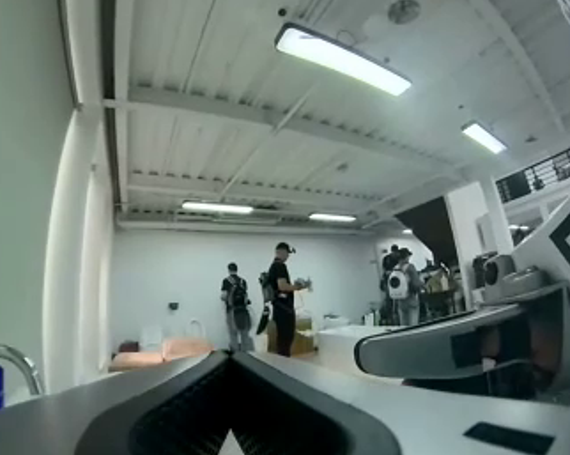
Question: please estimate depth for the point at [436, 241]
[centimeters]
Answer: About 646.1 cm

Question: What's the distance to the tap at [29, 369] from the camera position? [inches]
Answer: About 10.8 in

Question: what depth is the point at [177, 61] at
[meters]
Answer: About 1.861 m

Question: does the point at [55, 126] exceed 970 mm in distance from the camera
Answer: Yes

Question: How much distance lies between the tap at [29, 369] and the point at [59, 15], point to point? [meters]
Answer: About 1.748 m

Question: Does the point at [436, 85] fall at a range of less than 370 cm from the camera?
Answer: Yes

